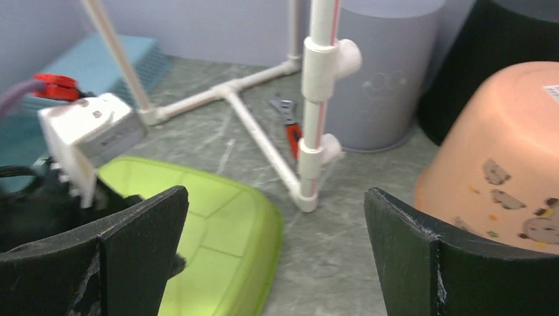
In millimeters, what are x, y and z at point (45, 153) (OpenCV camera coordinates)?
(-496, -9, 655)

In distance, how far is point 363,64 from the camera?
1.596 ft

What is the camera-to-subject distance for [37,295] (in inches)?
2.46

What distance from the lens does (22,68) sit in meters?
0.726

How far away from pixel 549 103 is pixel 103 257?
1.469ft

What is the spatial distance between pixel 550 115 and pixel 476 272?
37.9 centimetres

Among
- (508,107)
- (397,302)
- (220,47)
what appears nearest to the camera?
(397,302)

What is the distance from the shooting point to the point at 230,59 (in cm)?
84.3

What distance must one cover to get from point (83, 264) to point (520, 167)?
39.3 centimetres

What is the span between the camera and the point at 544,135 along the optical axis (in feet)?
1.008

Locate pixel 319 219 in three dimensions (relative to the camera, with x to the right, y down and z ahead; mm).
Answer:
(70, 106, 532)

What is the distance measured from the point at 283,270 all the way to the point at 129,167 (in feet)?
1.005

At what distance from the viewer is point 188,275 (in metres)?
0.401

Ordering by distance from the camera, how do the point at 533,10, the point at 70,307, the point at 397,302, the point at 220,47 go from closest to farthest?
the point at 70,307
the point at 397,302
the point at 533,10
the point at 220,47

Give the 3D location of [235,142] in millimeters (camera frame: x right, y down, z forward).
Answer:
(-94, -33, 653)

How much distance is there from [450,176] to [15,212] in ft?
1.533

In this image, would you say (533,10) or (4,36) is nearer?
(533,10)

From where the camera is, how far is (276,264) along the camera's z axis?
483 mm

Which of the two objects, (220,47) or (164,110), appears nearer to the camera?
(164,110)

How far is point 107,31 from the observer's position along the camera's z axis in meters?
0.515

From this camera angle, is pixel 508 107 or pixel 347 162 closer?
pixel 508 107

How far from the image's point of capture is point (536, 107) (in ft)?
1.100

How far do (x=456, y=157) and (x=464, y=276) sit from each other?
39.8 centimetres
